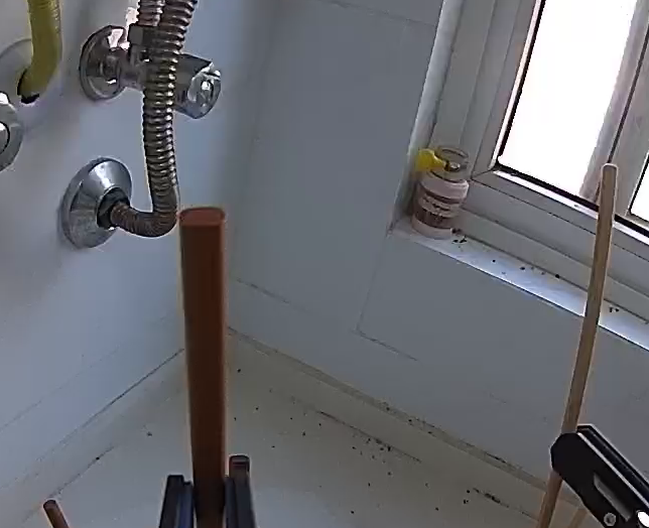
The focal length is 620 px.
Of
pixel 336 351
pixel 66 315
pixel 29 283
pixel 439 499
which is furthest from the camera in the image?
pixel 336 351

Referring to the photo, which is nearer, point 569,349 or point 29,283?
point 29,283

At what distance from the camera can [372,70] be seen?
0.524 metres

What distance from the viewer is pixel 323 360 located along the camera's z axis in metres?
0.648

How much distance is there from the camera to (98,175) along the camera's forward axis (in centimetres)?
38.9

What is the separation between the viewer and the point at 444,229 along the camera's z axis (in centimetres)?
58.2

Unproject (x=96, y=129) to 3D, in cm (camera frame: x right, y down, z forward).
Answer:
(-14.6, -9.2, 38.2)

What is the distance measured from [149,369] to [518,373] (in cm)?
35.3

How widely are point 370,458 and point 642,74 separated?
471 millimetres

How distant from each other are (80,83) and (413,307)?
0.365 m

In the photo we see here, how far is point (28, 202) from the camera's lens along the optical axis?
34.7cm

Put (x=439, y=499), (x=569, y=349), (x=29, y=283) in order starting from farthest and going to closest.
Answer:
1. (x=439, y=499)
2. (x=569, y=349)
3. (x=29, y=283)

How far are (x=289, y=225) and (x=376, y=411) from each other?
0.211 m

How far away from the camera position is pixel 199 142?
50.6cm

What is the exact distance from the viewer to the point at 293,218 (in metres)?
0.606

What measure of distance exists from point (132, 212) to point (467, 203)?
1.116 feet

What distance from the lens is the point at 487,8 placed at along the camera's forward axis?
1.725ft

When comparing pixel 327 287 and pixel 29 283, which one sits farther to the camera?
pixel 327 287

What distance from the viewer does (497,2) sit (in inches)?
20.58

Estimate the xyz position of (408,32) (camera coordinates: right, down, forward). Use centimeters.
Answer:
(7.6, -19.6, 49.9)

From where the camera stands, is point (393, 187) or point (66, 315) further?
point (393, 187)

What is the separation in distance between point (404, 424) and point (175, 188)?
1.265 ft

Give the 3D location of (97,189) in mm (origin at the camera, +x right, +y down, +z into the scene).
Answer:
(-148, -52, 389)
